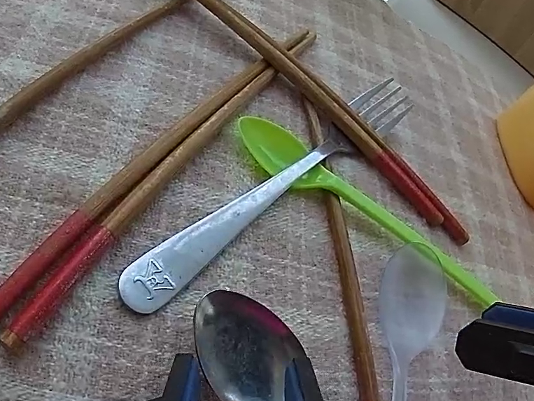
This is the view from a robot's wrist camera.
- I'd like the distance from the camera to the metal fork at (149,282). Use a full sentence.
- The distance between the lens and the metal fork at (149,282) is 0.132 metres.
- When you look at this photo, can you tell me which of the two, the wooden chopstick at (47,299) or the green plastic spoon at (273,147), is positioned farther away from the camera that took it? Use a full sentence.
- Between the wooden chopstick at (47,299) and the green plastic spoon at (273,147), the one lying at greater depth is the green plastic spoon.
